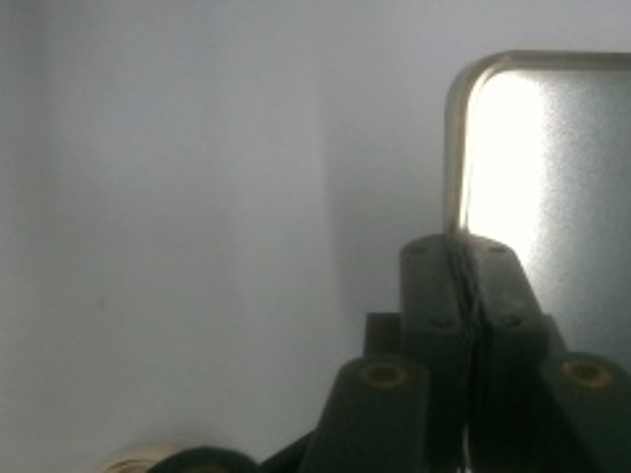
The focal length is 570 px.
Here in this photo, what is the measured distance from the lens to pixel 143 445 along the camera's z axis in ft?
0.506

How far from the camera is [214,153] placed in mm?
165

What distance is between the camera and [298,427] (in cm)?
15.5

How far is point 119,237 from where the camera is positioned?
0.162 meters

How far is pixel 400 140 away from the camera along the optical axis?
0.542 feet

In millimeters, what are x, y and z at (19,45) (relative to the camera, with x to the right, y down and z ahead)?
(-79, -52, 168)

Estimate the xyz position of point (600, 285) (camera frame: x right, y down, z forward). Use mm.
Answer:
(53, 9, 100)

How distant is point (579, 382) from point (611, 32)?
5.80 inches

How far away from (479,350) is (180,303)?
0.102 metres

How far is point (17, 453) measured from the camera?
0.154m

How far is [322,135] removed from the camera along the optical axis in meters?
0.165

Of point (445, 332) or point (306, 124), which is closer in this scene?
point (445, 332)

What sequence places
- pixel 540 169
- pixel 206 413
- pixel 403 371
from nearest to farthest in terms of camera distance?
pixel 403 371 < pixel 540 169 < pixel 206 413

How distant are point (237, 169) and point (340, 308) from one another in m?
0.048

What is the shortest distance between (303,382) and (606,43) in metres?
0.139

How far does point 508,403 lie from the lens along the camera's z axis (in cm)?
7.3

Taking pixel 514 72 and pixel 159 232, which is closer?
pixel 514 72

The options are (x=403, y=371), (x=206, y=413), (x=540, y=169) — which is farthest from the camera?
(x=206, y=413)

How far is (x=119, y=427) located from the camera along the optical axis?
155 mm

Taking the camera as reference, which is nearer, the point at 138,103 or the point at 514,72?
the point at 514,72

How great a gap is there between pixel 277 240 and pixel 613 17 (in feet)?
0.417

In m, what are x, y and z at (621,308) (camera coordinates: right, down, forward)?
(0.058, 0.014, 0.101)
